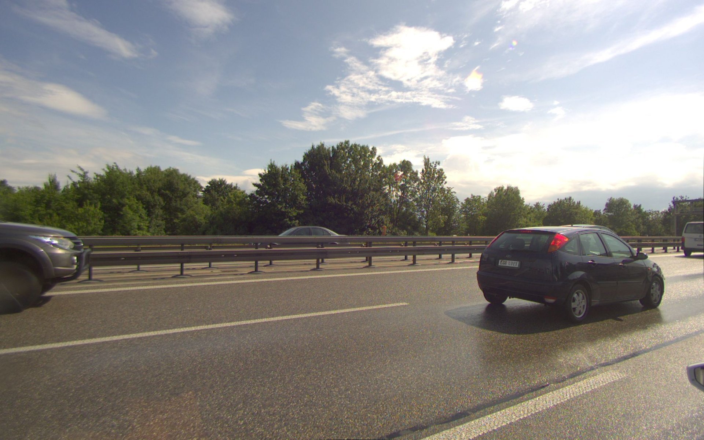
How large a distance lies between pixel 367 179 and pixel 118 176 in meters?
32.3

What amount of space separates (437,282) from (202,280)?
565 centimetres

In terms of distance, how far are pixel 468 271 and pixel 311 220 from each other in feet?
106

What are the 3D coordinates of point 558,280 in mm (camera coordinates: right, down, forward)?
(3052, 831, 5396)

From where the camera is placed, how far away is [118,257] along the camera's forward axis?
8.70m

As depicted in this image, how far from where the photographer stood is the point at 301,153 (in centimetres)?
4528

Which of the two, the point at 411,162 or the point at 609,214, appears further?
the point at 609,214

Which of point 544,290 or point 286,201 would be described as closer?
point 544,290

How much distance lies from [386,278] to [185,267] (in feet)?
20.7

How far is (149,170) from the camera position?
61823mm

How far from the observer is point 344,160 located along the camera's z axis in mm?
43364

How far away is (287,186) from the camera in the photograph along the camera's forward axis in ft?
119

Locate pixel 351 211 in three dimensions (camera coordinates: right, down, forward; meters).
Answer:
(-0.32, -1.21, 39.22)

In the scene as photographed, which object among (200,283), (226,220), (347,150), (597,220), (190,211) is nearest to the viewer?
(200,283)

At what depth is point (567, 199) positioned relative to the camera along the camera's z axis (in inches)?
2465

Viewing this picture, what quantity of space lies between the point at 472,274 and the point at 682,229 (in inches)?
886

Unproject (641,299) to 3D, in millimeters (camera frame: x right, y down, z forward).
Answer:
(5455, 1402, 6873)

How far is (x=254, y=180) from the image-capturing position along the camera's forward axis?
38.2 metres

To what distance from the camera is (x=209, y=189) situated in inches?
2670

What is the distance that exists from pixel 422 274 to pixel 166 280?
21.3 ft

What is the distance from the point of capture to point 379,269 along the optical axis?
11008 mm

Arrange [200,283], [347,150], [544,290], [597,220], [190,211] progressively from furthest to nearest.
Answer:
[597,220] > [347,150] > [190,211] > [200,283] > [544,290]

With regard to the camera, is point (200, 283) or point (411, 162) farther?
point (411, 162)
